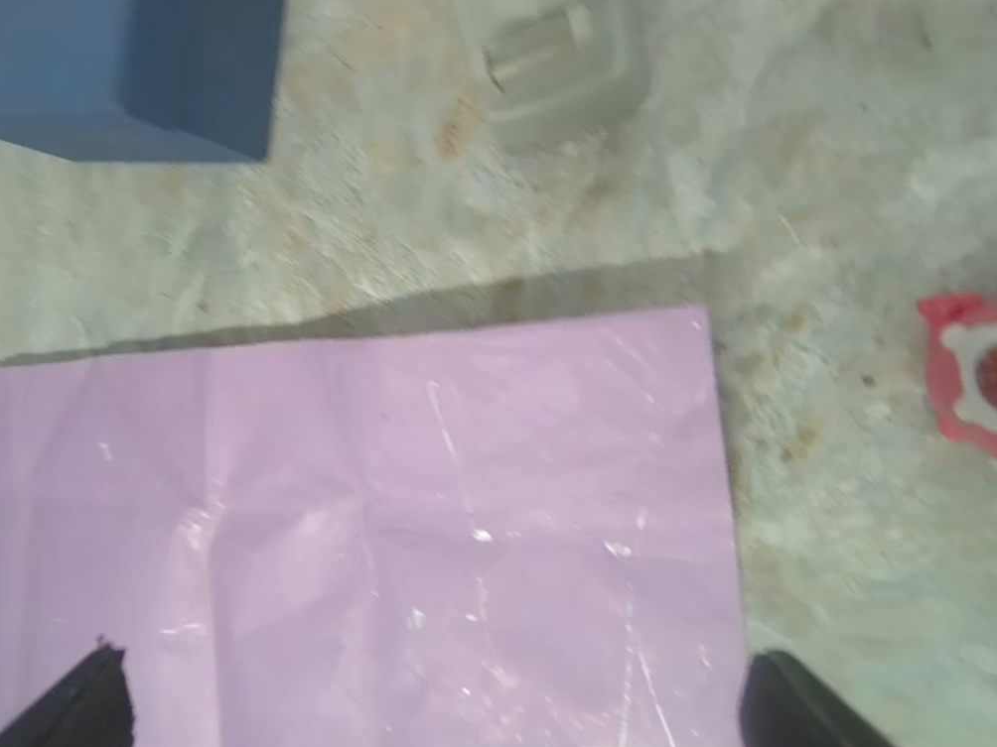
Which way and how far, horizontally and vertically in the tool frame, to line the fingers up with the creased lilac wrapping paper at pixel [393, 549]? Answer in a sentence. Move the gripper 0.022 m to the left and 0.101 m down.
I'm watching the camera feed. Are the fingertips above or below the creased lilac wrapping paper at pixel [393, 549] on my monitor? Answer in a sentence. The fingertips appear below the creased lilac wrapping paper at pixel [393, 549] in the 2D image.
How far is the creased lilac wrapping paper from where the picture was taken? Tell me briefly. 0.252 m or so.
